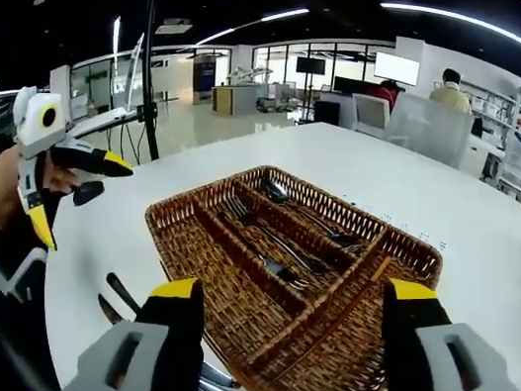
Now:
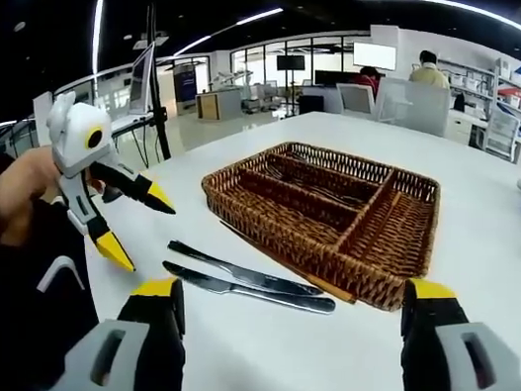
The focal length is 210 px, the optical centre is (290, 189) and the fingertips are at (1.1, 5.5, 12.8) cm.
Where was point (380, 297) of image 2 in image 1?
out of view
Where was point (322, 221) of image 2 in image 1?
[268, 293]
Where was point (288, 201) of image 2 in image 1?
[234, 255]
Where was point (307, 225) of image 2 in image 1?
[249, 294]
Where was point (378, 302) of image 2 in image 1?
out of view
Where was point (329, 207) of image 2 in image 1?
[274, 283]
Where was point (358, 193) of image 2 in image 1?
[328, 259]
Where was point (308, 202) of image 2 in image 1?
[253, 267]
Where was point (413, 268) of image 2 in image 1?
[366, 380]
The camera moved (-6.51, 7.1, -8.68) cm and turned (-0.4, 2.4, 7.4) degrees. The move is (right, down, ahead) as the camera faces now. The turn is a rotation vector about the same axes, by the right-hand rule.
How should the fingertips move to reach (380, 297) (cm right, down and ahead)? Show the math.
In image 1: out of view, so can't triangulate
Depth ≈ 17.5 cm
Right of the camera ≈ 9.0 cm
Down from the camera ≈ 10.8 cm
From the fingertips = (right, down, depth) − fingertips = (9.0, 10.8, 17.5) − (1.1, 5.5, 12.8) = (7.9, 5.3, 4.7) cm
Would closing now pinch that exact spot? no
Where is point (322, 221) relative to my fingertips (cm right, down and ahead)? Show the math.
In image 1: (268, 293)
Lens distortion: too large to triangulate
Depth ≈ 29.9 cm
Right of the camera ≈ 4.7 cm
Down from the camera ≈ 4.7 cm
From the fingertips = (right, down, depth) − fingertips = (4.7, 4.7, 29.9) − (1.1, 5.5, 12.8) = (3.6, -0.8, 17.1) cm
Would closing now pinch that exact spot? no
